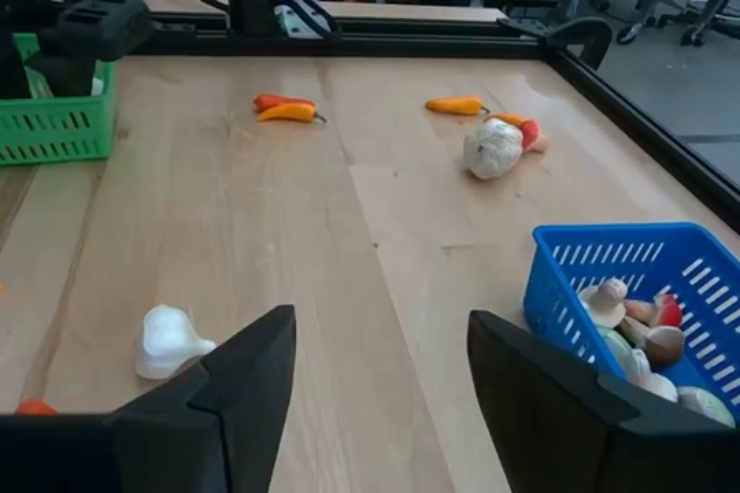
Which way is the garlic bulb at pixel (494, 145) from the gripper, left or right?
right
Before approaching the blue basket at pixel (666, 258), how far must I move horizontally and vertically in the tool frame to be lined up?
right by 18.6 cm, down by 4.5 cm
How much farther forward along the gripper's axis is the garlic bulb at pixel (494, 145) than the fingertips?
roughly 25.7 cm
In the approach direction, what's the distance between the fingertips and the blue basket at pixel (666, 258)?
roughly 15.5 cm
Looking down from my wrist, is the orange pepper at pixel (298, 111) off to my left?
yes
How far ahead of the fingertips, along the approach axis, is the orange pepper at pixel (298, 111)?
roughly 32.2 cm
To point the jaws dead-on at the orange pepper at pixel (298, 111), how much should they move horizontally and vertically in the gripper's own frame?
left by 5.5 cm, up by 3.1 cm
